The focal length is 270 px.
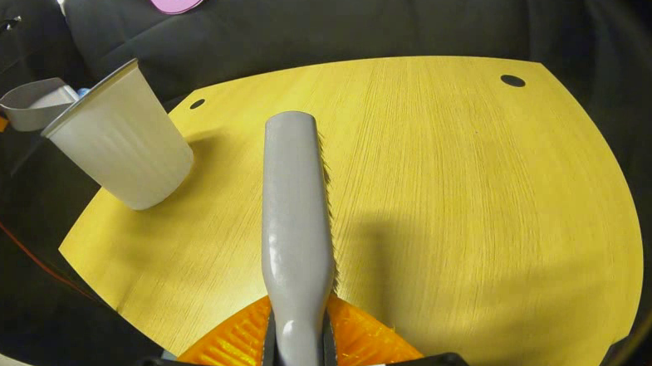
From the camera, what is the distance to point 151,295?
243 millimetres

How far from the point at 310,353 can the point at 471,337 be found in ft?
0.513

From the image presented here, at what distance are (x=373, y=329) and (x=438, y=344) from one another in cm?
11.5

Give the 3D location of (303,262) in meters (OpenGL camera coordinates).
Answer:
(-0.009, -0.037, -0.109)

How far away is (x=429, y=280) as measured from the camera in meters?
0.206

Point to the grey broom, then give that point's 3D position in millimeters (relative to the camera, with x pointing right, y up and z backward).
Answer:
(296, 206), at (-13, -12, -122)

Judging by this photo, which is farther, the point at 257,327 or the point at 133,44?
the point at 133,44

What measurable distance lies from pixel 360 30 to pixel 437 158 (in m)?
0.346

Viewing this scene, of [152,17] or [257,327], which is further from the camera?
[152,17]

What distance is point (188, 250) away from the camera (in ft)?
0.913

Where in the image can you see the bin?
(122, 143)

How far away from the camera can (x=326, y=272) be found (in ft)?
0.357

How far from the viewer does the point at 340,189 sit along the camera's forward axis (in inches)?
11.57

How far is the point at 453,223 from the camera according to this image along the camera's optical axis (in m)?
0.238

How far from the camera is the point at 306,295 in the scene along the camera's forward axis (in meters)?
0.101

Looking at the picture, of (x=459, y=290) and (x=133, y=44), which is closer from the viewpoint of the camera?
(x=459, y=290)

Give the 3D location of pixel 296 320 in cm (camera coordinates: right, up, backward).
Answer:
(-1.0, -6.1, -9.5)

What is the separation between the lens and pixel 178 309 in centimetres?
22.4

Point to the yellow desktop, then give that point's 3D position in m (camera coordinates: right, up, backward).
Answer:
(471, 214), at (0.143, -0.031, -0.239)

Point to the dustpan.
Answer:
(35, 104)

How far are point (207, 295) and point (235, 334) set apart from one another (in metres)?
0.171
